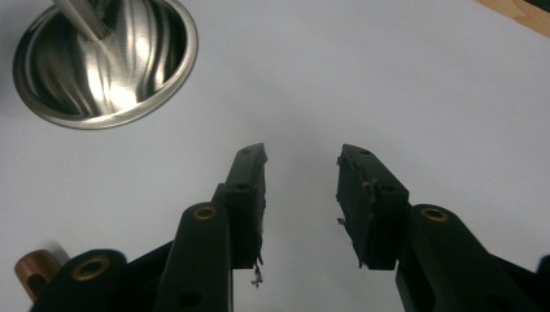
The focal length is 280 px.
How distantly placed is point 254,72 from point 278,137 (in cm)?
6.1

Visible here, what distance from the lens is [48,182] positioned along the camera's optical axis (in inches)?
7.78

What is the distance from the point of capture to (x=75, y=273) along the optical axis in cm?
5.4

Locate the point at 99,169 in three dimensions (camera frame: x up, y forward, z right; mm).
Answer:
(-10, 201, -126)

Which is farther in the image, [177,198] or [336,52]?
[336,52]

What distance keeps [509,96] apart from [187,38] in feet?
0.88

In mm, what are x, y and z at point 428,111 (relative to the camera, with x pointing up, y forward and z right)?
(35, 222, 122)

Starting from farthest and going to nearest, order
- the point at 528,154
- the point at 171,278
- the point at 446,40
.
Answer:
the point at 446,40 → the point at 528,154 → the point at 171,278

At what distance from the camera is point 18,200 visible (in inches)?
7.59

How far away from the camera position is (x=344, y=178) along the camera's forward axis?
96mm

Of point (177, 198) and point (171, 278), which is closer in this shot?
point (171, 278)

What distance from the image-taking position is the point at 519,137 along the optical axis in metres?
0.22

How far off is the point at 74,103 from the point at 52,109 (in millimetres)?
17

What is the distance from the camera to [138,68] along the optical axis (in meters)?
0.23

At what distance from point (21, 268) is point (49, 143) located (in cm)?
8.9

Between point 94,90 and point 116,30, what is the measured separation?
0.06 metres

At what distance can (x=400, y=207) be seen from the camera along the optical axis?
0.07 m

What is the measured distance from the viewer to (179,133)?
21.2 centimetres

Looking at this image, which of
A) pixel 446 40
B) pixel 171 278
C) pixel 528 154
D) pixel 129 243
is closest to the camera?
pixel 171 278

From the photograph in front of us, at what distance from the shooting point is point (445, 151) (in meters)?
0.21

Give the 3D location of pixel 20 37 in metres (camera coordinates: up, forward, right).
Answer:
(0.101, 0.241, -0.218)

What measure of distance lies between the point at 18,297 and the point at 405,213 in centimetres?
22.7
